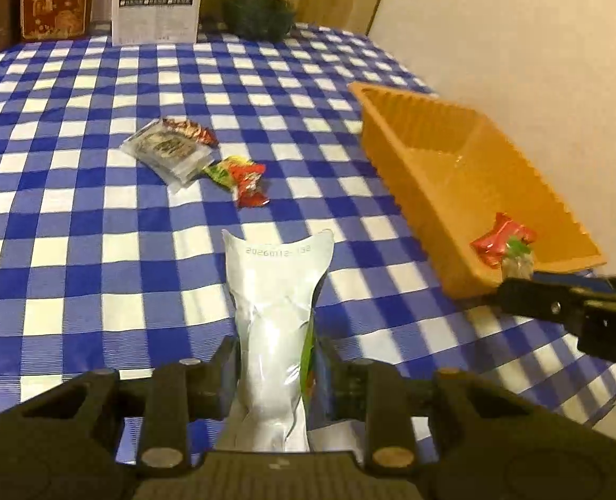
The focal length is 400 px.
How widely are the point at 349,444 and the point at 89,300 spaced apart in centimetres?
18.7

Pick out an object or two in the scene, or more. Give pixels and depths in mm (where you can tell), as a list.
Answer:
- dark red packet (191, 130): 350 mm
- clear packet (169, 153)
- tray (399, 135)

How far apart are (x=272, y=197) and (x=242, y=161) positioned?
0.046 meters

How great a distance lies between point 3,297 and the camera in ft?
0.674

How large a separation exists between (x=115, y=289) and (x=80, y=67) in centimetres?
36.7

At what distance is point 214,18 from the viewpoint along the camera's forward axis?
628mm

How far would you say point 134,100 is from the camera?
396 millimetres

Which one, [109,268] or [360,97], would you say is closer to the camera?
[109,268]

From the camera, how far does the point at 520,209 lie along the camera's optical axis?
1.368ft

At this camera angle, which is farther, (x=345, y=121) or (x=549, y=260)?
(x=345, y=121)

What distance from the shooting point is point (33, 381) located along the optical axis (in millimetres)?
181

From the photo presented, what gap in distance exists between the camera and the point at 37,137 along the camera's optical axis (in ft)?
1.033

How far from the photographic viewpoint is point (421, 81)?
663 millimetres

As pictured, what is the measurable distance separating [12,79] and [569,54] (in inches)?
29.08

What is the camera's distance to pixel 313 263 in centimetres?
17.3

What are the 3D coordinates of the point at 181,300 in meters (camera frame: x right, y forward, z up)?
(-0.084, 0.252, -0.034)

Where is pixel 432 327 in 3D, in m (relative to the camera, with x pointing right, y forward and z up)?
(0.096, 0.291, -0.059)

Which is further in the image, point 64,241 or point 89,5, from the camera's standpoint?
point 89,5
